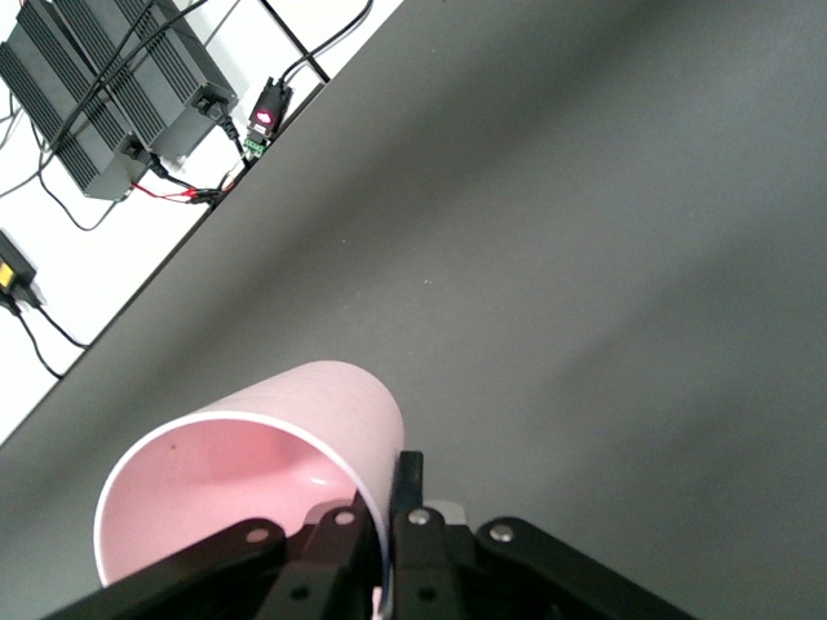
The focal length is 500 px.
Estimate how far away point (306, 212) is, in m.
0.568
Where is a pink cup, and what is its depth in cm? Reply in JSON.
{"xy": [308, 438], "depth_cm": 12.0}
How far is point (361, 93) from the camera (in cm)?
53.7
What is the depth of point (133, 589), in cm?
9.5
